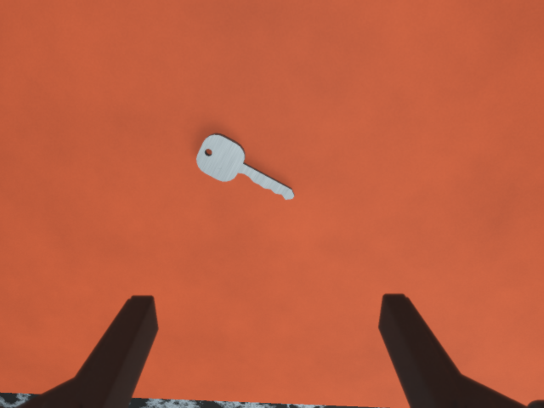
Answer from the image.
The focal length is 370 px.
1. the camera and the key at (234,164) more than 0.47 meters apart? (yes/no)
no
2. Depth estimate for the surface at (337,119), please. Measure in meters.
0.181 meters
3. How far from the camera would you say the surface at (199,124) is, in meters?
0.188 meters
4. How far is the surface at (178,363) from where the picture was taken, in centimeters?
26.8 centimeters
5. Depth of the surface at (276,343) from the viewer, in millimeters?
251 millimeters
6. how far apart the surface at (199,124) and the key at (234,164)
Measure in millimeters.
27 millimeters
